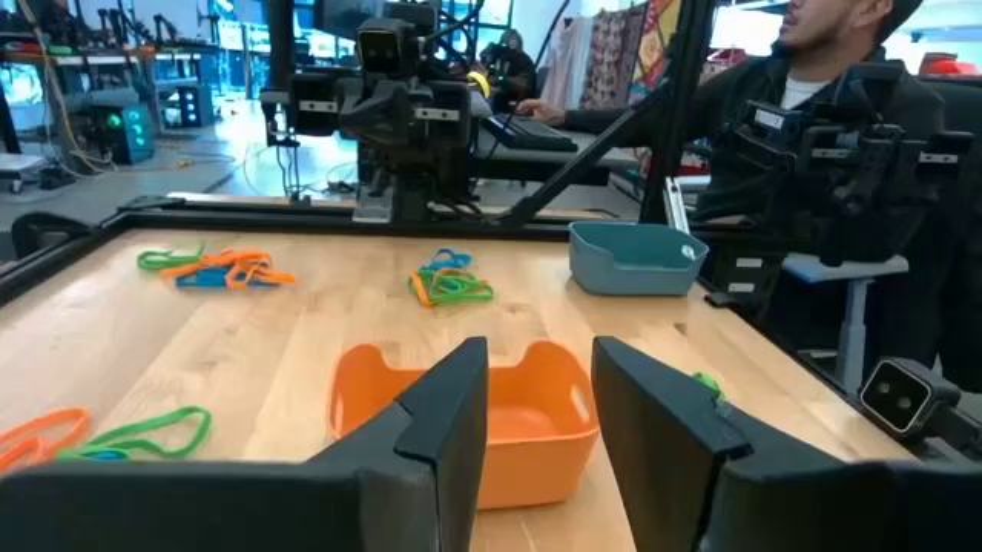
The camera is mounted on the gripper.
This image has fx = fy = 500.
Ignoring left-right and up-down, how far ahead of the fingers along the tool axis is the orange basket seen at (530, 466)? Roughly 4.6 inches ahead of the tips.
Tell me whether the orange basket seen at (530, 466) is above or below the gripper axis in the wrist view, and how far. The orange basket seen at (530, 466) is 5.0 inches down.
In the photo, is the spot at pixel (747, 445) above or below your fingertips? In the photo, the spot at pixel (747, 445) is below the fingertips.
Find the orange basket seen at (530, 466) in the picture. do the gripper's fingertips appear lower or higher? In the picture, the gripper's fingertips appear higher than the orange basket seen at (530, 466).
